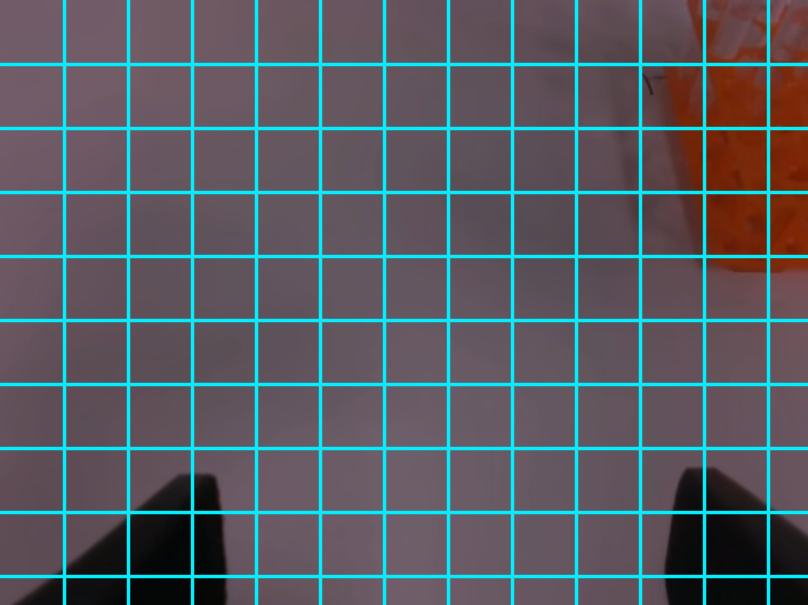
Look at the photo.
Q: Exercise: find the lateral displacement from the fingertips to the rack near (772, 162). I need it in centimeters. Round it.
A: right: 17
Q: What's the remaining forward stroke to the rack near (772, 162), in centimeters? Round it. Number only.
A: 31
